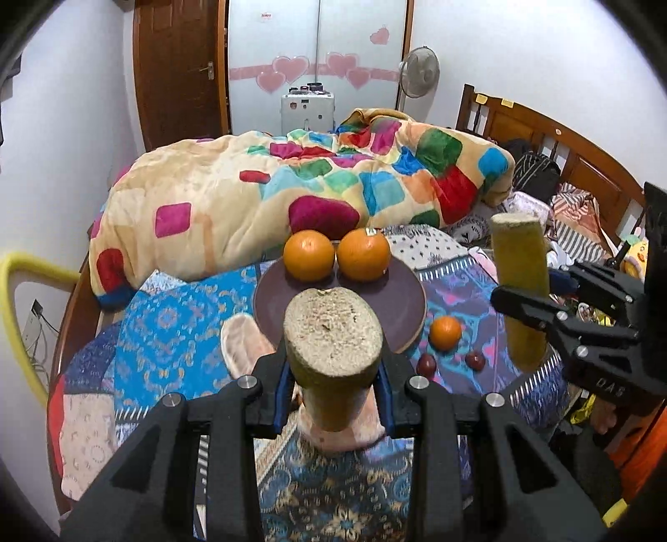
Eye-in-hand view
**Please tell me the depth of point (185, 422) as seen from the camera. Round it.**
about 0.06 meters

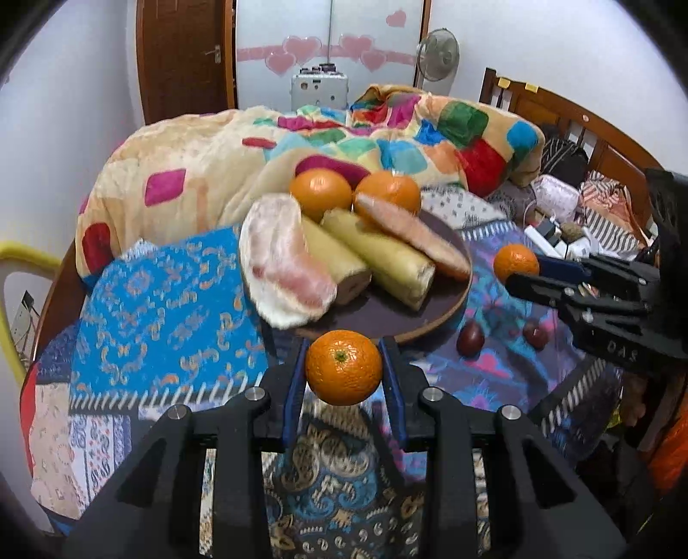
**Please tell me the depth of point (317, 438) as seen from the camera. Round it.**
about 0.13 meters

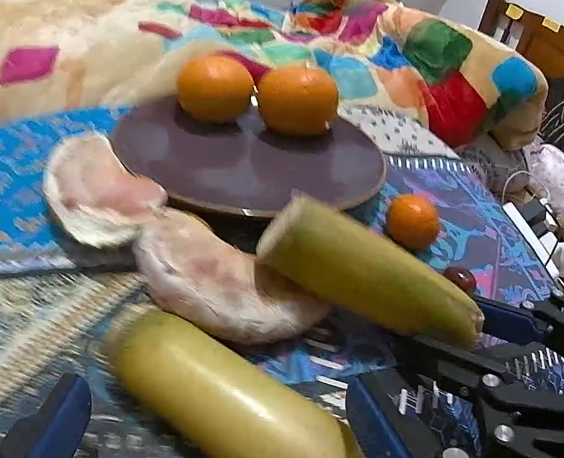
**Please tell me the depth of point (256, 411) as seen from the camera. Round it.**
about 0.11 meters

